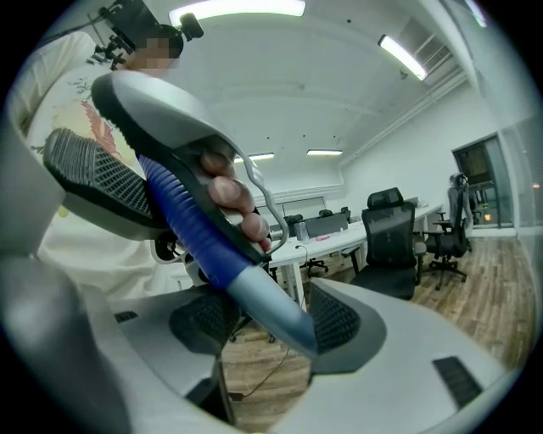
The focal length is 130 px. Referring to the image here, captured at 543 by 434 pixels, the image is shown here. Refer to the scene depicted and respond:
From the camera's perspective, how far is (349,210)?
16.266 ft

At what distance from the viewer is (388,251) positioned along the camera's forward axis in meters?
1.071

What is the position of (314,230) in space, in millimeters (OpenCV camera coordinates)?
(613, 196, 1817)

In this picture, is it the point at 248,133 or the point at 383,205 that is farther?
the point at 248,133

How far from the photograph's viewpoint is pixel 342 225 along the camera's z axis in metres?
1.966

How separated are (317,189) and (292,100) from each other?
340.2 centimetres

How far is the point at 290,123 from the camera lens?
123.14 inches

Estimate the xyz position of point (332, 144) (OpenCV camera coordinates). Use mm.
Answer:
(2257, -2739, 4215)

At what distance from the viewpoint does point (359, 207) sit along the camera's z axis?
4.448 meters

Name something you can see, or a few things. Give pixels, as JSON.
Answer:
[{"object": "grey shaft", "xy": [265, 308]}]

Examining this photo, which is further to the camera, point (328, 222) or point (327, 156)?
point (327, 156)

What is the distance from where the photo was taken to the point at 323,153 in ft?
12.140

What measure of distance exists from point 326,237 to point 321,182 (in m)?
3.985

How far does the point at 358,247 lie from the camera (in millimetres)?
1192

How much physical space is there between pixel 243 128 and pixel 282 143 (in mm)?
1495

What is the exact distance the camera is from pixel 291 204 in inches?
211.48

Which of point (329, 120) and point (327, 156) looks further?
point (327, 156)

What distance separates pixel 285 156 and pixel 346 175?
8.834ft
